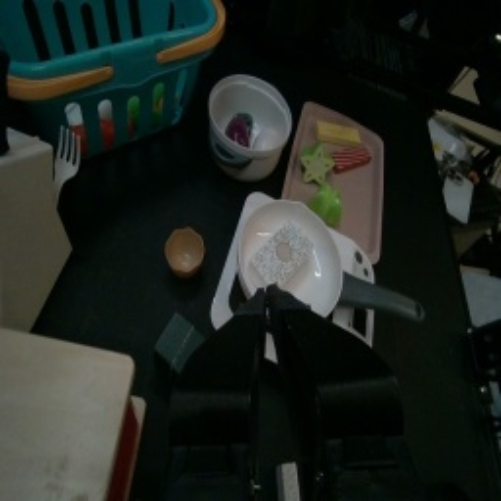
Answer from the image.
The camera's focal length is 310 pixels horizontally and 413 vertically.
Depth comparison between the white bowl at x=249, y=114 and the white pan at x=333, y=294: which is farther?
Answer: It would be the white bowl.
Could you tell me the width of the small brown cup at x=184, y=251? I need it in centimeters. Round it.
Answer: My estimate is 4 cm.
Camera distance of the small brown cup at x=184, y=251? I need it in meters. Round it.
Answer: It's roughly 0.36 m from the lens.
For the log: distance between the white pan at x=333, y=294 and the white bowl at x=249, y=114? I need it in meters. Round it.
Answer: roughly 0.27 m
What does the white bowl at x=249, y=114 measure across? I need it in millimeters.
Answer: Around 115 mm across.
